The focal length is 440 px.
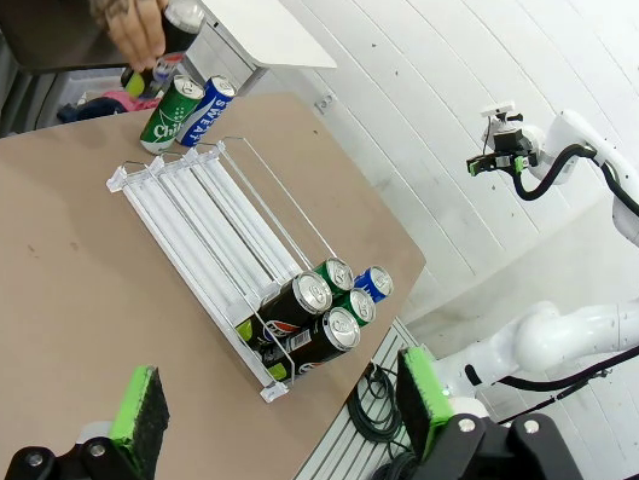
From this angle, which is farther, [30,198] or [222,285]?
[222,285]

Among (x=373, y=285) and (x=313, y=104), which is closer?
(x=373, y=285)

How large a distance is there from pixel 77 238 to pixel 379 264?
0.651m

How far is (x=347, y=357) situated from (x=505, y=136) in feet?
1.758

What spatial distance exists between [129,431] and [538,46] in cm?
199.4

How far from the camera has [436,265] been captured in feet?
7.138

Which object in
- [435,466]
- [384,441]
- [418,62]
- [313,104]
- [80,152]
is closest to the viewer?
[435,466]

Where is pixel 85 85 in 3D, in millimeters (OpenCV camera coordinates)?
(-1029, -686, 1661)

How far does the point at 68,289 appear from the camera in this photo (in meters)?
0.447

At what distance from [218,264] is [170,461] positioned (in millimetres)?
291

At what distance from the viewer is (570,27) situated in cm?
149.4

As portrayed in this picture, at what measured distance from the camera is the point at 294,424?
1.893ft

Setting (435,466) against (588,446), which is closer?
(435,466)

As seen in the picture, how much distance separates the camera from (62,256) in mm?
461

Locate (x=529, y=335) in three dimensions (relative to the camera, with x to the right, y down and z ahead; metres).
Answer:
(0.452, 0.204, 0.853)

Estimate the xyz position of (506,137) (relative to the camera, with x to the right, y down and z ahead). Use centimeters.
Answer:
(38.4, -20.6, 82.3)

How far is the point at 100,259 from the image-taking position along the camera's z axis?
499mm

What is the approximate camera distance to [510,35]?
1634 mm

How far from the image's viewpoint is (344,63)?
2.013 meters

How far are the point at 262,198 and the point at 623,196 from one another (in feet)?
2.400

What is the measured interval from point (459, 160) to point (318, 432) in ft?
5.356

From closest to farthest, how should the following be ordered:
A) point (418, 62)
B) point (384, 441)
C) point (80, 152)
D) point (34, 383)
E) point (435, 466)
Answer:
point (435, 466), point (34, 383), point (80, 152), point (384, 441), point (418, 62)

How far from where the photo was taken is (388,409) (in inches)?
37.37
